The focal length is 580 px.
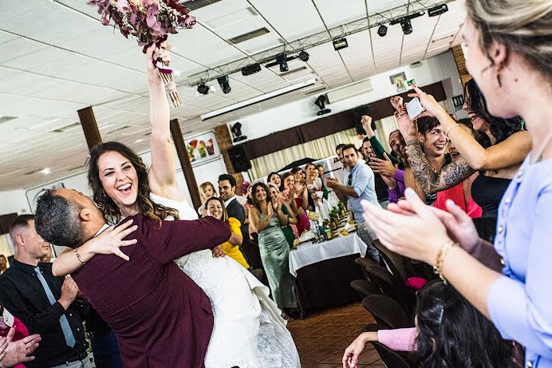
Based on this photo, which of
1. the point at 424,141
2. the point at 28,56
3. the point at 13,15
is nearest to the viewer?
the point at 424,141

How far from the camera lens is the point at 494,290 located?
0.97 metres

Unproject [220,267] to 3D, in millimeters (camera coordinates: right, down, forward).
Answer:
(-208, 311, 2185)

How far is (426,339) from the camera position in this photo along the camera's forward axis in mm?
1648

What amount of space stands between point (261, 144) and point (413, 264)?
13046 mm

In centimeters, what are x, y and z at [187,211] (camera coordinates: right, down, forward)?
(-35, 11, 230)

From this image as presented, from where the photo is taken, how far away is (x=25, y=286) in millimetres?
3489

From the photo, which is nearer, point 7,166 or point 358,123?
point 7,166

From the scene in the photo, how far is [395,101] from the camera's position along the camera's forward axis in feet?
10.7

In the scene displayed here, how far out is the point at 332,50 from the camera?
1062 cm

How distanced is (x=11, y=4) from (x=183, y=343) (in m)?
3.80

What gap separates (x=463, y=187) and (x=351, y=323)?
9.25 ft

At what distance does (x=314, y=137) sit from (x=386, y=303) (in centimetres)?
1422

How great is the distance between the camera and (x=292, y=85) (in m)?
13.3

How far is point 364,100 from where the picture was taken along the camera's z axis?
647 inches

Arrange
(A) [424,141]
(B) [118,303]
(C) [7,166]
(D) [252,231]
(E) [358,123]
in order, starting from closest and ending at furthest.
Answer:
(B) [118,303] < (A) [424,141] < (D) [252,231] < (C) [7,166] < (E) [358,123]

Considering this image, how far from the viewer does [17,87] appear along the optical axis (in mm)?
6895

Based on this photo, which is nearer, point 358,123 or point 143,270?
point 143,270

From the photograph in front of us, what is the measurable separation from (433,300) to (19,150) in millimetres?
10879

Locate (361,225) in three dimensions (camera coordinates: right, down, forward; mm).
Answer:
(930, 450, 6350)

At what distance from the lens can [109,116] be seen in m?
10.4

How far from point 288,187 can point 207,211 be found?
2.36 metres

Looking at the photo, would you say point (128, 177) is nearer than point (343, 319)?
Yes
